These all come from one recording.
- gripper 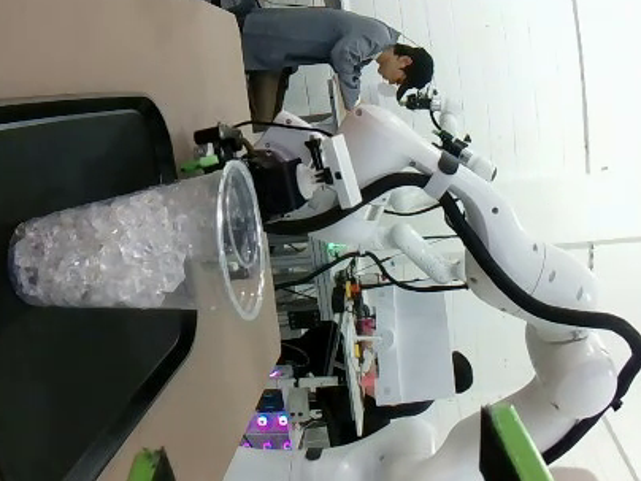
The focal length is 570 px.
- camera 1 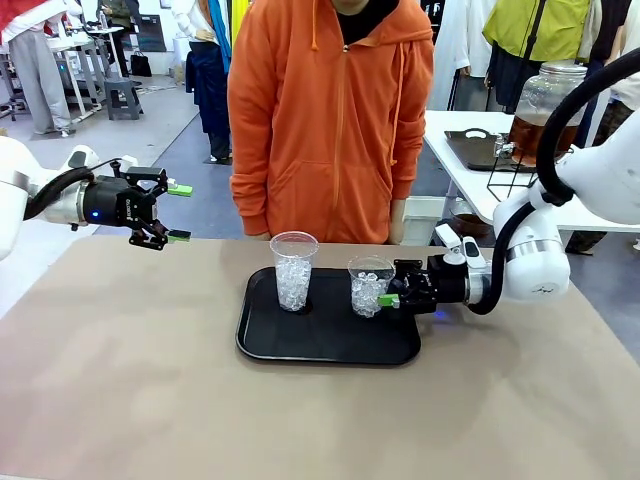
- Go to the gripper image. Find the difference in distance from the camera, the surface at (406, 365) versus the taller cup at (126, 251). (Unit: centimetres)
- About 226.2 centimetres.
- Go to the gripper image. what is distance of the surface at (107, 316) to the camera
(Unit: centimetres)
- The depth is 44.4 centimetres.
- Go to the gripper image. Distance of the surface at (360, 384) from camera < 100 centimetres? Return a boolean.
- False
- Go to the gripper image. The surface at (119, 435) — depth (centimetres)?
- The surface at (119, 435) sits about 42.2 centimetres away.
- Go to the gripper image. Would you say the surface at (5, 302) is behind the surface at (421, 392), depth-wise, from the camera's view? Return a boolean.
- False
